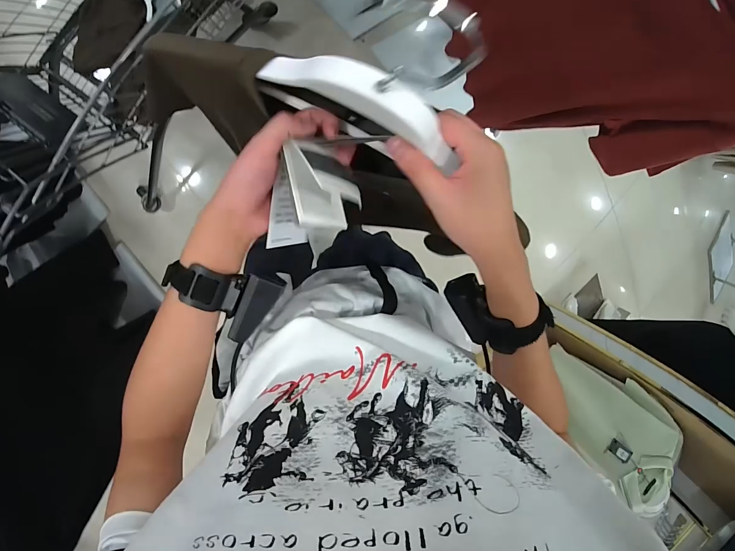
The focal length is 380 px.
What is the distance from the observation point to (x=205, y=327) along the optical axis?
0.32 meters

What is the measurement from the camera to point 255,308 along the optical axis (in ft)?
1.06

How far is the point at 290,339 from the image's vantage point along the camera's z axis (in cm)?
33.4

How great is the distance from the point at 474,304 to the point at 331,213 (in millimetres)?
154

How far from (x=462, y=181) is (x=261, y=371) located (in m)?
0.23

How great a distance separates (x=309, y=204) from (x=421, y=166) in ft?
0.30

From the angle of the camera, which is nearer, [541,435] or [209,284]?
[541,435]

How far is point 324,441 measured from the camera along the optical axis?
9.53 inches

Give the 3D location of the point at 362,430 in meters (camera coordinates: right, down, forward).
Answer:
(-0.001, 0.108, 0.250)

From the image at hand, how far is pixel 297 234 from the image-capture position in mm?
352

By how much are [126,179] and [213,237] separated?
1121 millimetres

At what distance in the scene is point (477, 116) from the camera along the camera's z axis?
0.86 m

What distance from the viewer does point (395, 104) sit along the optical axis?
20.8cm

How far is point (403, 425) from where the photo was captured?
0.25 meters

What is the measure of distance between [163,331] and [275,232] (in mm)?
133

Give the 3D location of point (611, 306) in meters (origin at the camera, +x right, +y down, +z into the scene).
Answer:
(1.475, 0.165, 1.929)

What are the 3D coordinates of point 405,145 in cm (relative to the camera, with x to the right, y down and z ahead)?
(3.0, -9.1, 26.0)

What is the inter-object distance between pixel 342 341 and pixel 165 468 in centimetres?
19.5

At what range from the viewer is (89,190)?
1066mm
